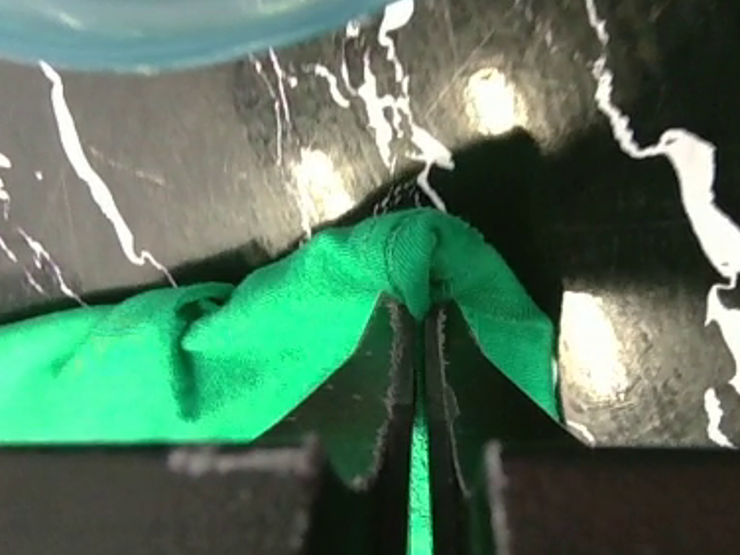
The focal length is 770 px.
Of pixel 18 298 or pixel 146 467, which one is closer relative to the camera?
pixel 146 467

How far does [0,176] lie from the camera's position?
21.9 cm

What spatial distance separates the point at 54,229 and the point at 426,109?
12.4cm

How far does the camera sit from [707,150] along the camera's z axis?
12.1cm

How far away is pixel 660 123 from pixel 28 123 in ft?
0.518

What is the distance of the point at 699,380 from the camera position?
0.142 meters

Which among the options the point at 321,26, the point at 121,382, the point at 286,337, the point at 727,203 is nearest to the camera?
the point at 727,203

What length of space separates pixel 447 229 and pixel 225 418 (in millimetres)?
85

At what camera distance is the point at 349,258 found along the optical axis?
149 mm

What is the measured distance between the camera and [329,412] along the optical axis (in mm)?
92

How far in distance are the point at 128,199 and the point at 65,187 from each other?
22 mm

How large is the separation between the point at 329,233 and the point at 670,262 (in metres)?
0.067

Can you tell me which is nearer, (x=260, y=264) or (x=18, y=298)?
(x=260, y=264)

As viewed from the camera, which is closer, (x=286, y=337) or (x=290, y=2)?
(x=290, y=2)

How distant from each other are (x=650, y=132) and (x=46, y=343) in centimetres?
18.2

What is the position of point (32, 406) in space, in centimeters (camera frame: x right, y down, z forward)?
(-10.2, 3.9, 24.6)

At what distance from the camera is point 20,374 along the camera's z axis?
243 mm

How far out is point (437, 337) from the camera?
120 millimetres

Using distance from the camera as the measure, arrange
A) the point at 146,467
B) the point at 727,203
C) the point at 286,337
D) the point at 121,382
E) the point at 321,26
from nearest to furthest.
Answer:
1. the point at 146,467
2. the point at 727,203
3. the point at 321,26
4. the point at 286,337
5. the point at 121,382

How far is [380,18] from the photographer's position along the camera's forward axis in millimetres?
138

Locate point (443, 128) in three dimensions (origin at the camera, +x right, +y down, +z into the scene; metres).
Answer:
(0.014, -0.028, 0.143)

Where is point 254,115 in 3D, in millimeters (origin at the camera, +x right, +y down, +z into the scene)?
(-24, -35, 164)

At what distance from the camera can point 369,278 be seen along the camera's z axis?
146 millimetres
